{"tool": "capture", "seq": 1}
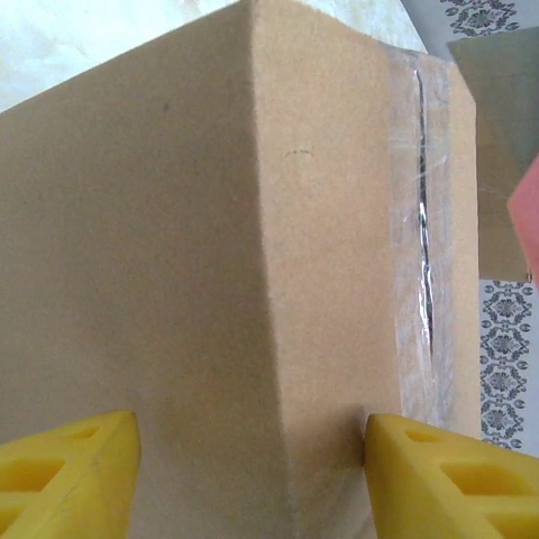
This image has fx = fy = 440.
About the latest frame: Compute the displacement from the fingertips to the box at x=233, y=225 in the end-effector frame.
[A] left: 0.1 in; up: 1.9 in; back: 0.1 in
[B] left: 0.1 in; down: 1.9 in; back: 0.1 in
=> A
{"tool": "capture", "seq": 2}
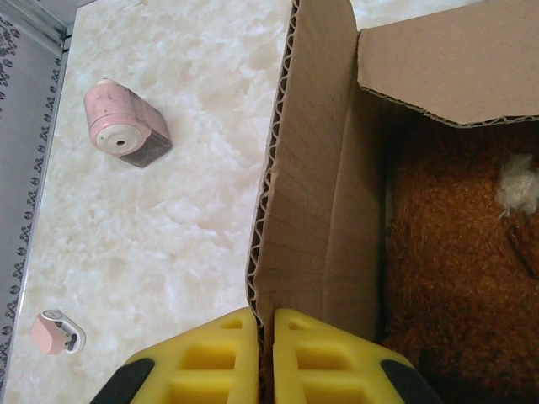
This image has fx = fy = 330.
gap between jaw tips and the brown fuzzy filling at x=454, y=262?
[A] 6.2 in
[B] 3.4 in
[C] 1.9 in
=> A
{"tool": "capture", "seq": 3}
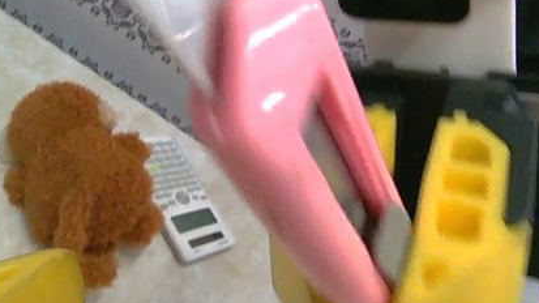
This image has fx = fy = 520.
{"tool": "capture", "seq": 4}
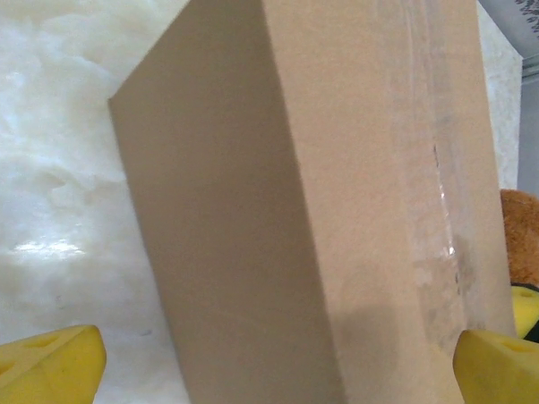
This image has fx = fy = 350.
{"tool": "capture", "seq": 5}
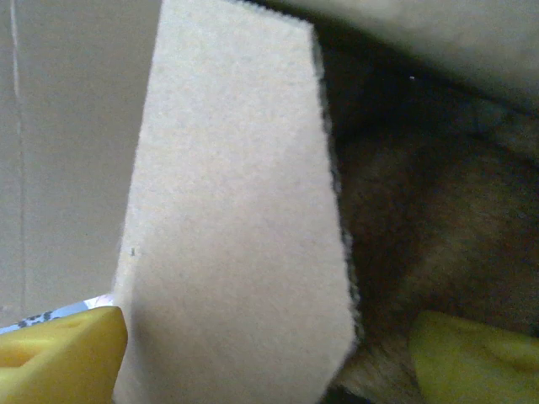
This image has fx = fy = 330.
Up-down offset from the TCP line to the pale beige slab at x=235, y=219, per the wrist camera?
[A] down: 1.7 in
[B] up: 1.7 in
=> B
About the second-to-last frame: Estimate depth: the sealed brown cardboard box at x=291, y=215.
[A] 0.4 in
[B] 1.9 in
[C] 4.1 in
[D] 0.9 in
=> C
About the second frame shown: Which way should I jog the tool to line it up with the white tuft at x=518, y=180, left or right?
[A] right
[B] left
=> A
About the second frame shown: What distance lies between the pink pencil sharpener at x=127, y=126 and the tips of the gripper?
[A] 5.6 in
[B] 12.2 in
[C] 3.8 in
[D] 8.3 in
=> B
